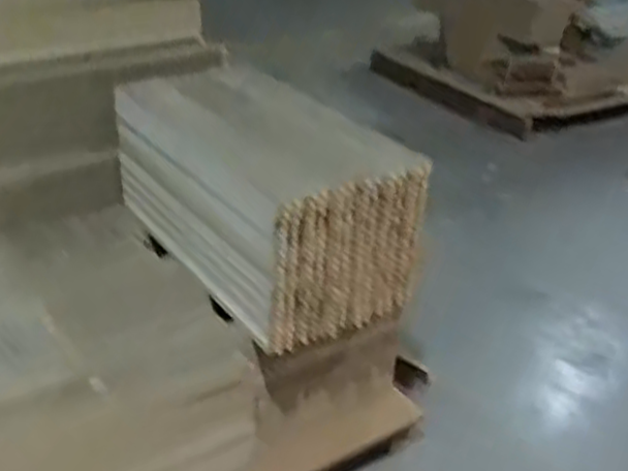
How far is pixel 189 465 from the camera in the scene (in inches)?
57.69

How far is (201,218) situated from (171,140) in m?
0.182

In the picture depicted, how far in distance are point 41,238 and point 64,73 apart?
1.206ft

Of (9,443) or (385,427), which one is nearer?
(9,443)

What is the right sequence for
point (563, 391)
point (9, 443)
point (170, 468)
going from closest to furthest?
point (9, 443), point (170, 468), point (563, 391)

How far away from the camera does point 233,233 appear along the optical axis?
56.18 inches

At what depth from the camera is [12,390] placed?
1303 mm

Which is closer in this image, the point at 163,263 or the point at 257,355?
the point at 257,355

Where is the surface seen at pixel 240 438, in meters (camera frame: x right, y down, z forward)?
(-0.138, 0.379, 1.485)

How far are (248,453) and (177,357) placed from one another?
0.837ft

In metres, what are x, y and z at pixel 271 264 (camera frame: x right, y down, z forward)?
(-0.070, 0.048, 1.306)

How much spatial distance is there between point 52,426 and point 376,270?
62.8cm

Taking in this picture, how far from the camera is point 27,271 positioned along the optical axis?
1585mm

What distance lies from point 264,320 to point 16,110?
0.786m

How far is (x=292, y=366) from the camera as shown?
58.91 inches

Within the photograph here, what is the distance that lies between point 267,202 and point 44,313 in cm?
53.4

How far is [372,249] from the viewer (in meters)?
1.446

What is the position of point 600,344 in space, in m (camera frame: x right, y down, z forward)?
(0.803, 0.306, 2.263)

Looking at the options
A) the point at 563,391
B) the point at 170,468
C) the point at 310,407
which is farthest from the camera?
the point at 563,391

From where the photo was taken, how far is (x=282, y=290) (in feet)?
4.397

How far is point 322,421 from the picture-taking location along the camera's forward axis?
5.375ft

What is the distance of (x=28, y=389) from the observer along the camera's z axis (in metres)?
1.297
